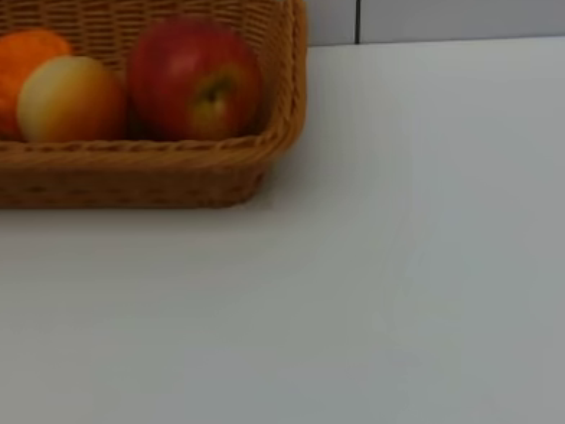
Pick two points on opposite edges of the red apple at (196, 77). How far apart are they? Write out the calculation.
Physical size: about 8.3 cm
Opposite edges: (128, 77), (261, 77)
Size in pixels = 261 - 128 = 133 px
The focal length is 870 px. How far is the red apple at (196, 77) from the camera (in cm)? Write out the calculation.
Distance from the camera = focal length * physical size / size in pixels = 870 * 8.3 / 133 = 54.3 cm
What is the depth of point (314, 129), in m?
0.617
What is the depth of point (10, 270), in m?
0.530
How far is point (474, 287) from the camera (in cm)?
50.8
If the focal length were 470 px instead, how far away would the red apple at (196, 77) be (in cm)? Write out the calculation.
Distance from the camera = focal length * physical size / size in pixels = 470 * 8.3 / 133 = 29.3 cm
